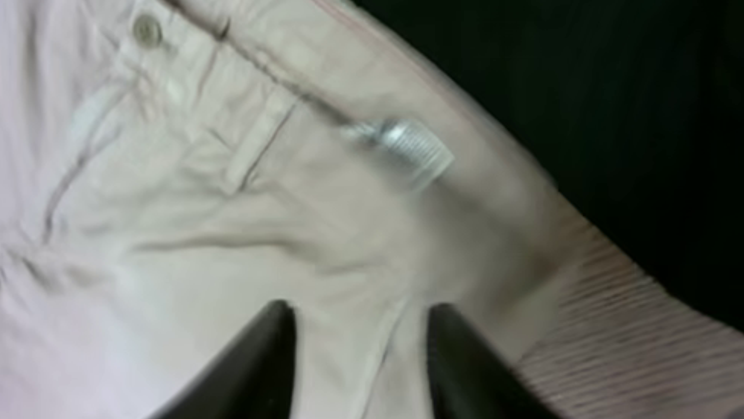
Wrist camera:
lateral and vertical gripper move to the black garment seen at (626, 2) = 8.6 cm right and 4.8 cm up
the black garment seen at (626, 2) forward distance from tips along the gripper's pointing direction = 9.3 cm
